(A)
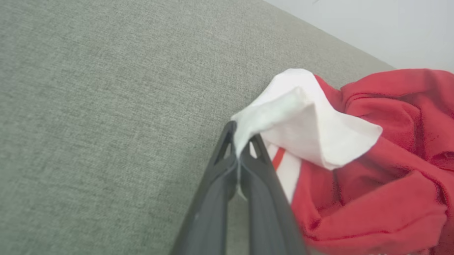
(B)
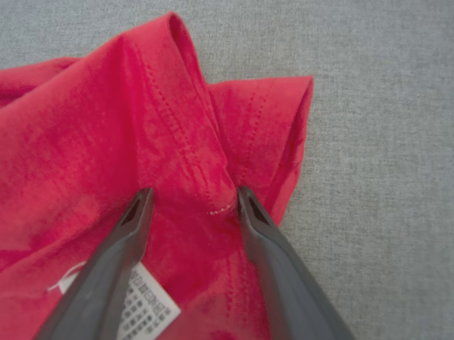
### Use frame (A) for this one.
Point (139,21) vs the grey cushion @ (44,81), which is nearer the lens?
The grey cushion @ (44,81)

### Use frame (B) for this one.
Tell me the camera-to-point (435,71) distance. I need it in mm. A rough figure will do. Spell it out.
One hundred seventeen millimetres

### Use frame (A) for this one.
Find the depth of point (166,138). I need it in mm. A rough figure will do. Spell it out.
One hundred forty-one millimetres

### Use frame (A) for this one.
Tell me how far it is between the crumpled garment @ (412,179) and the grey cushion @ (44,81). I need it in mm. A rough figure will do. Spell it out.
Two hundred four millimetres

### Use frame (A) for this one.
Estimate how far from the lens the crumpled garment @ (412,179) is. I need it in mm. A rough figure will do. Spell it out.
One hundred seventeen millimetres

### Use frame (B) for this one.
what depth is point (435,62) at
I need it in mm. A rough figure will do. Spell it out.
One hundred eighteen millimetres

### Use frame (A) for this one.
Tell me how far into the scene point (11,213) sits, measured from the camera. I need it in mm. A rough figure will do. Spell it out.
One hundred two millimetres

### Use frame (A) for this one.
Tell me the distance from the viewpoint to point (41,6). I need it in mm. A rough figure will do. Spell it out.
One hundred fifty-nine millimetres

